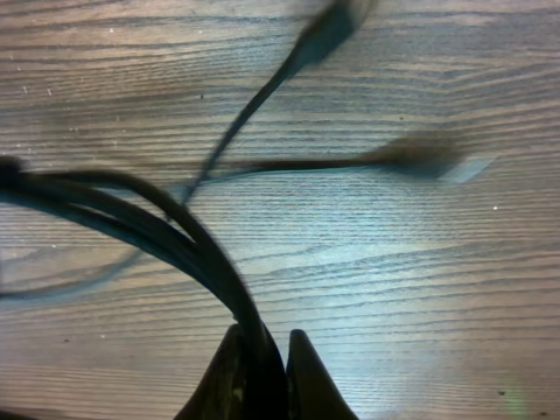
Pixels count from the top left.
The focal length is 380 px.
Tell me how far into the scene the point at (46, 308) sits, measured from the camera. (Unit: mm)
270 millimetres
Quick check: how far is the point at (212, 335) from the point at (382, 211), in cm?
14.9 centimetres
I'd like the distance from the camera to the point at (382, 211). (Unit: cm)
20.2 centimetres
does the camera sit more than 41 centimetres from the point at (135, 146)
no
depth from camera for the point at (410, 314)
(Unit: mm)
238 millimetres
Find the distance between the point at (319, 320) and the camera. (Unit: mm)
249 millimetres
